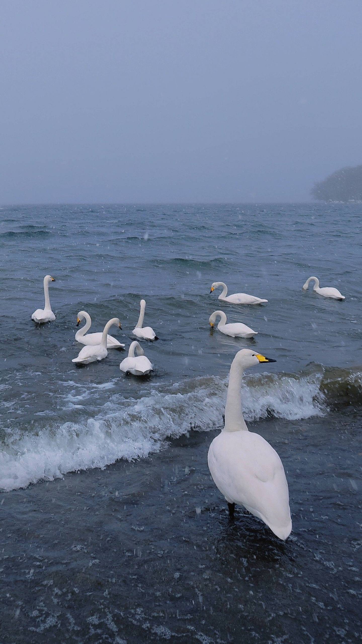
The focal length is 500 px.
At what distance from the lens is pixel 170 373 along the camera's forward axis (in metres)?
8.51

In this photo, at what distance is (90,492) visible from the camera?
4777 millimetres

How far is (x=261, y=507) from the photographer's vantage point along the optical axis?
12.5ft

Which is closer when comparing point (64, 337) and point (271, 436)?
point (271, 436)

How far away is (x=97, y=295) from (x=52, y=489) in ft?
34.5

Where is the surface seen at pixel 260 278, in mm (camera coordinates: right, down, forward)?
(3143, -1735, 19750)

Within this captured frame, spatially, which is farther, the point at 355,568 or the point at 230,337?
the point at 230,337

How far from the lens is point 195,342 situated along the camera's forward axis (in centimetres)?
1079

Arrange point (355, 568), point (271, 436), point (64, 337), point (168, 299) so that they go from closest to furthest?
point (355, 568) < point (271, 436) < point (64, 337) < point (168, 299)

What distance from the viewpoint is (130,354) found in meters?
8.98

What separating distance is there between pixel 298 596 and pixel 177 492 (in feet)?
5.24

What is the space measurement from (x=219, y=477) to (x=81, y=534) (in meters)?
1.23

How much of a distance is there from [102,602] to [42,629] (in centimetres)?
41

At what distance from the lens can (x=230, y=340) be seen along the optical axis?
11.3 meters

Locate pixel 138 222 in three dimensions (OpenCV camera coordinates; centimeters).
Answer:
(-383, -901, 4500)

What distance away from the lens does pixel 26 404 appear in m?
6.80

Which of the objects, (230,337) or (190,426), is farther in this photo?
(230,337)

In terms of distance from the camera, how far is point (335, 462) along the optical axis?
540 centimetres

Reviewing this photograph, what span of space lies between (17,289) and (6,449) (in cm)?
1057

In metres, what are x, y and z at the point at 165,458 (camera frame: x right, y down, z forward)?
(-0.17, 1.52, 5.56)

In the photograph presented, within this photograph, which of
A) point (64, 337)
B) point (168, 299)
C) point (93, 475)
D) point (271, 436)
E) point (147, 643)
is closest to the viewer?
point (147, 643)

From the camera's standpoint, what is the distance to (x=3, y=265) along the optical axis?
760 inches

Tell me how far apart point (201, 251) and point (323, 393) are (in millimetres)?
18948
